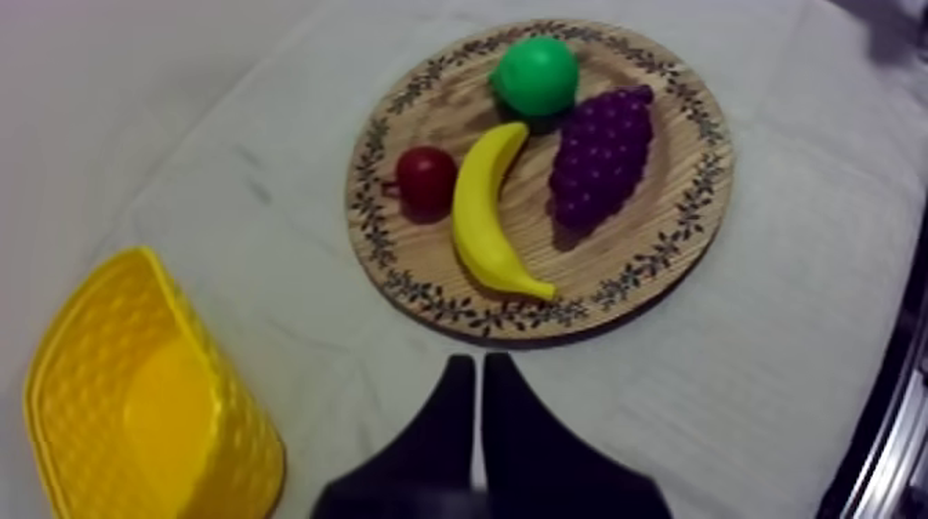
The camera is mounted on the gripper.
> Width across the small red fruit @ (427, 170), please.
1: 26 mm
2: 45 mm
2
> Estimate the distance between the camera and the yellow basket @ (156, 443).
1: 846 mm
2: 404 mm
2
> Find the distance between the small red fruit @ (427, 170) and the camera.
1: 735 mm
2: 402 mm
2
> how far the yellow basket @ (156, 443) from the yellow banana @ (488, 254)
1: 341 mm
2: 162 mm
1
